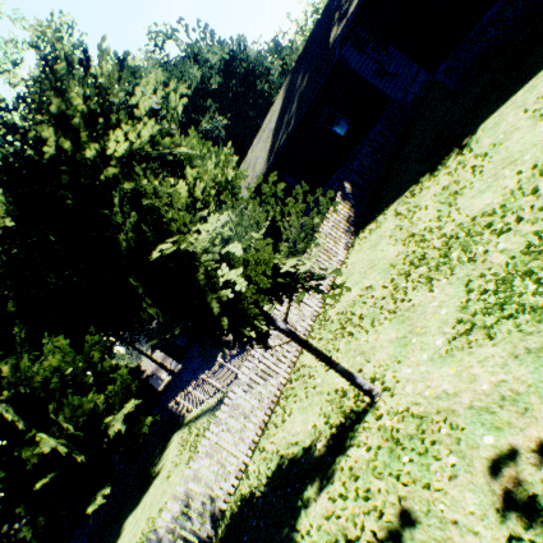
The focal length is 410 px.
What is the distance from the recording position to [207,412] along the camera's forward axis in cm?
1886

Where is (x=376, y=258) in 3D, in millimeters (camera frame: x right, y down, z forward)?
(2761, -300, 11413)

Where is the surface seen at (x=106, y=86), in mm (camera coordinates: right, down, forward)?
(-2093, -2319, 5123)

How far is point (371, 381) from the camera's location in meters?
7.09

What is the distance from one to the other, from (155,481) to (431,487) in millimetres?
18517

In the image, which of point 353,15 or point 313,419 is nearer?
point 313,419

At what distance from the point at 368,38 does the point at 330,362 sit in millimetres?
20576

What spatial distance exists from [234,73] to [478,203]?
36476 millimetres

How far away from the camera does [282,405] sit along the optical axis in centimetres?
1010

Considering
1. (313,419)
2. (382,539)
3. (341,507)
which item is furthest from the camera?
(313,419)

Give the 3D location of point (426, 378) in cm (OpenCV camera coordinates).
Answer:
(214, 153, 591)

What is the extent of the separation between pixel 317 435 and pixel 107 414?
18136mm

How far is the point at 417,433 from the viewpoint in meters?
5.30

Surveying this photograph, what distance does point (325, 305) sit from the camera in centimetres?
1270

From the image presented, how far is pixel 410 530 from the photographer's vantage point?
15.2 ft

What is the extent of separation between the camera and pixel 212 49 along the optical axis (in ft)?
135

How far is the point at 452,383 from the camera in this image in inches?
212

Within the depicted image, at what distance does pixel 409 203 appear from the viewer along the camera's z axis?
11.9 m

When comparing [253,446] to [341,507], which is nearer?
[341,507]

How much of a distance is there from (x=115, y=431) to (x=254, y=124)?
3381 cm

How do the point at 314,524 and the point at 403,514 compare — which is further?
the point at 314,524

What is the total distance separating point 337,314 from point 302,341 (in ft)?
15.7

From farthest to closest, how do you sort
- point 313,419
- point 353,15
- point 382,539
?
point 353,15 → point 313,419 → point 382,539
